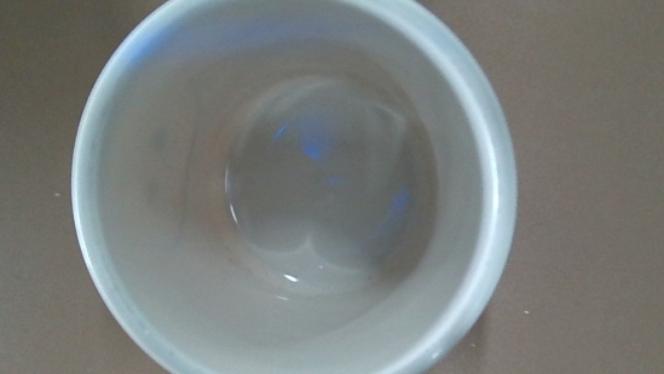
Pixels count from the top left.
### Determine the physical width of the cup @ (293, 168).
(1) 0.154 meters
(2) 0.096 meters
2

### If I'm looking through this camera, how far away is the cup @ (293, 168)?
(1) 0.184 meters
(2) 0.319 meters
1

